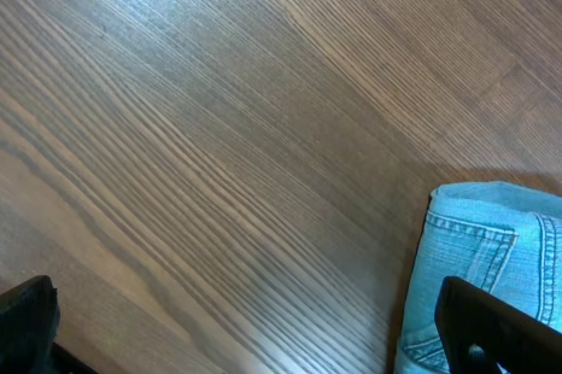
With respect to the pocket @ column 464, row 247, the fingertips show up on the left side of the frame.
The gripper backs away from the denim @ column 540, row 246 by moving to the left.
